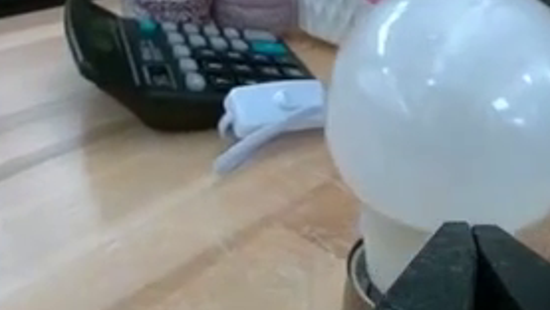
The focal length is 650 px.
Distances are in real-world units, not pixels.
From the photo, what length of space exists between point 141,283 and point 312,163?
11.7 centimetres

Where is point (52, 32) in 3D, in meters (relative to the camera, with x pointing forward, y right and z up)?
(0.493, -0.155, 0.088)

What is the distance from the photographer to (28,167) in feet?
1.114

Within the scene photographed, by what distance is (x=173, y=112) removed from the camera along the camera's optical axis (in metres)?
0.363

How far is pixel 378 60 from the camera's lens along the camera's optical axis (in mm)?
125

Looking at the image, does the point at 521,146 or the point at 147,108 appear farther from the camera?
the point at 147,108

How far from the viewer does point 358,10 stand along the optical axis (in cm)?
46.7

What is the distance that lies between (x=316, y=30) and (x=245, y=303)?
28.1 cm

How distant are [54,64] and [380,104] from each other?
36.2 cm

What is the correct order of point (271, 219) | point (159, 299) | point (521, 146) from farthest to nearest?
1. point (271, 219)
2. point (159, 299)
3. point (521, 146)

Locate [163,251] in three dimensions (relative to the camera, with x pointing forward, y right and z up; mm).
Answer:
(287, -45, -41)

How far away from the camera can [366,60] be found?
0.127m

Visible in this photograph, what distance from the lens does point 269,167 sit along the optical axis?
346 mm

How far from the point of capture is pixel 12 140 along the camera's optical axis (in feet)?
1.192

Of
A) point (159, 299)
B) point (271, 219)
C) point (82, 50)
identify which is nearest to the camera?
point (159, 299)

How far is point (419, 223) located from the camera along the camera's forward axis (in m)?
0.126

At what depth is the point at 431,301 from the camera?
0.072 meters

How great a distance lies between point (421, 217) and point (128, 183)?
0.228m

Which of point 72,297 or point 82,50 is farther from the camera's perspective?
point 82,50

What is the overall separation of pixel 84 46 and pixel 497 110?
28.5 centimetres

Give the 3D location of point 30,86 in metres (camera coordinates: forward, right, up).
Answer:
(0.418, -0.144, 0.042)

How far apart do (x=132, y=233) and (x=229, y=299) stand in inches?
2.36
